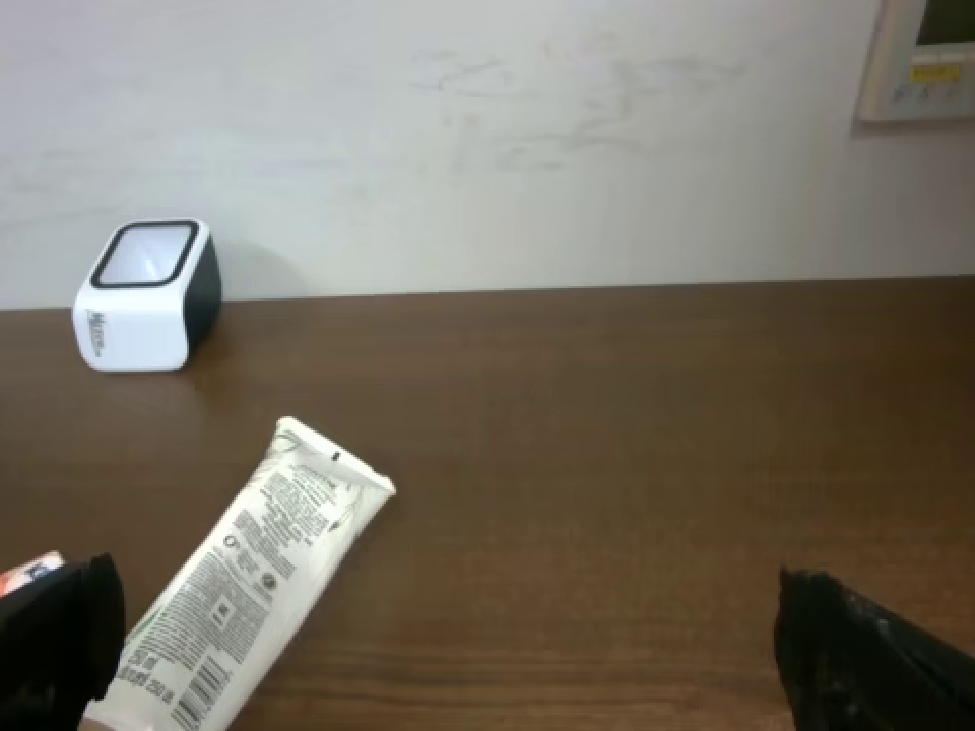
- If only the tube can be moved, which way, right or left, should it go in the camera image to line up with the gripper?
- right
- Hand placement for shoving the barcode away from the gripper: left or right side of it, from the camera's view?
- right
